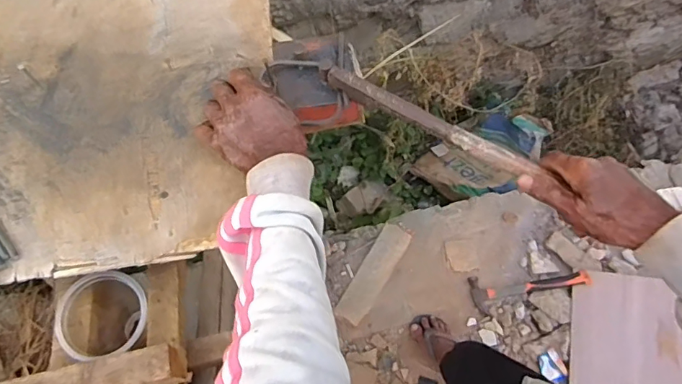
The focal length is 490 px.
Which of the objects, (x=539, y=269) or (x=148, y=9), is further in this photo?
(x=539, y=269)

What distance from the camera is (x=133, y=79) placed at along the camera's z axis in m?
0.59

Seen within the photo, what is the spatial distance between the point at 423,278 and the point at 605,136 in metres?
1.19

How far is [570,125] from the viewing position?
82.87 inches

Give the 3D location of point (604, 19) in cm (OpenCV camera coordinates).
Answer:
(101.9, -66.5, 190.9)

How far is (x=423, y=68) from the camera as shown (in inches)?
64.96

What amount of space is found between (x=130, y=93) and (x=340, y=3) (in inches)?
45.19

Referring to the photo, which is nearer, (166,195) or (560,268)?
(166,195)

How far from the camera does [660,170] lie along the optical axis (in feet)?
5.33

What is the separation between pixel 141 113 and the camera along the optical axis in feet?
1.89

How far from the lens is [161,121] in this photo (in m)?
0.57

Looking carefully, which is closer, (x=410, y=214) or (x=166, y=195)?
(x=166, y=195)

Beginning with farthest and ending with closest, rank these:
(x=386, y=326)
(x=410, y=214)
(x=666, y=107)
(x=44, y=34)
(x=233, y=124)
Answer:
1. (x=666, y=107)
2. (x=410, y=214)
3. (x=386, y=326)
4. (x=44, y=34)
5. (x=233, y=124)

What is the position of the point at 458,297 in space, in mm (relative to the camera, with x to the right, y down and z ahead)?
(348, 314, 1469)

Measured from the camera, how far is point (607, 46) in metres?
2.04

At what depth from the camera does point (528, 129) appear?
190.4 centimetres

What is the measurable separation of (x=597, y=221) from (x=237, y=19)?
1.550 ft

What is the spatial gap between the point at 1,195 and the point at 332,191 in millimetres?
1641

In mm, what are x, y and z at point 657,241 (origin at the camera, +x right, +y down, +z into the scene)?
(266, 42, 416)

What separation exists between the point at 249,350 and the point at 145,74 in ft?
1.26

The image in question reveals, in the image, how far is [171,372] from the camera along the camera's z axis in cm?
47.7

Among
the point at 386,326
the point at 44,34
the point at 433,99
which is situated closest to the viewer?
the point at 44,34

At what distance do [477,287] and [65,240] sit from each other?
3.960ft
